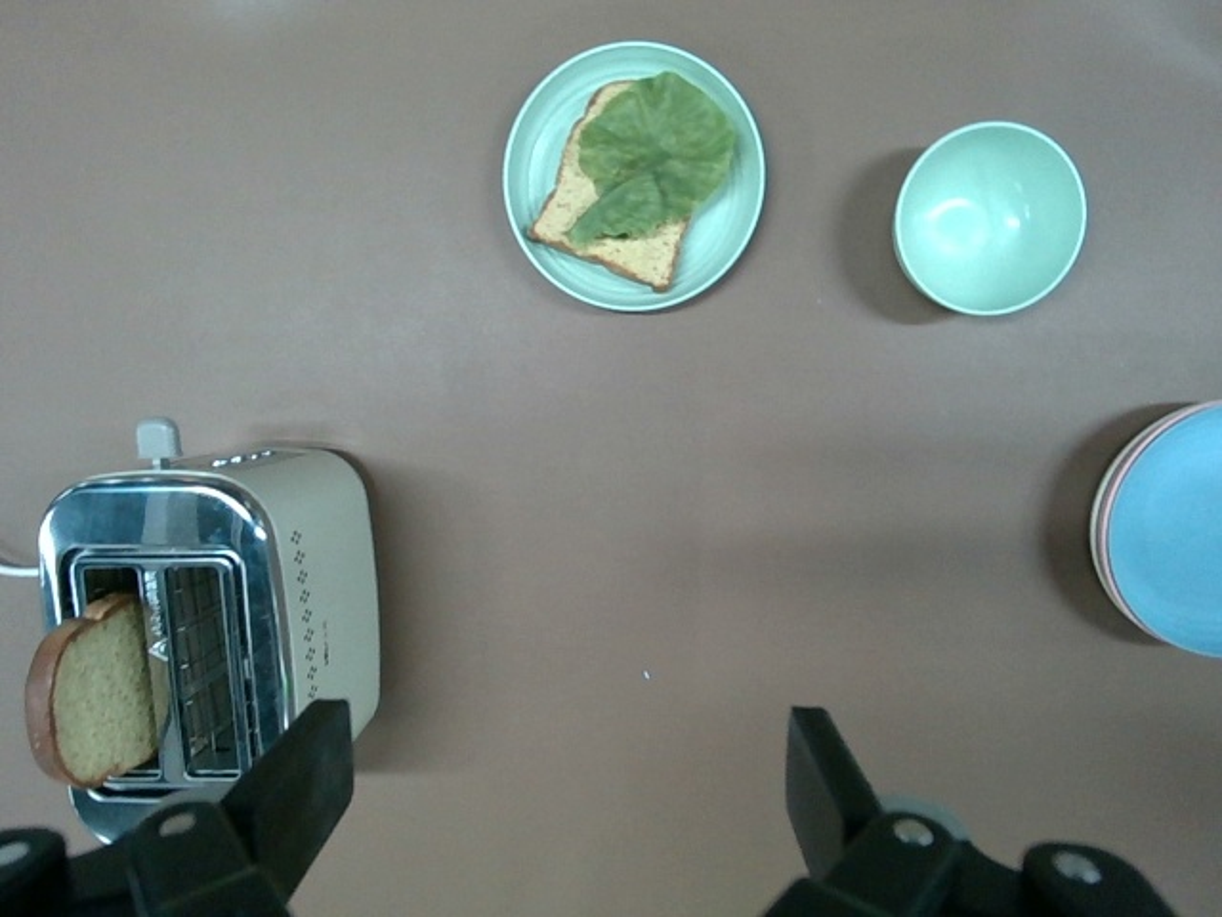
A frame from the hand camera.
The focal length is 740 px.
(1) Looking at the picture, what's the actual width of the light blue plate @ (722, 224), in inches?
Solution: Maybe 7.8 inches.
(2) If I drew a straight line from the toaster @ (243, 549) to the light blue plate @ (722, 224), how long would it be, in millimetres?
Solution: They're about 411 millimetres apart.
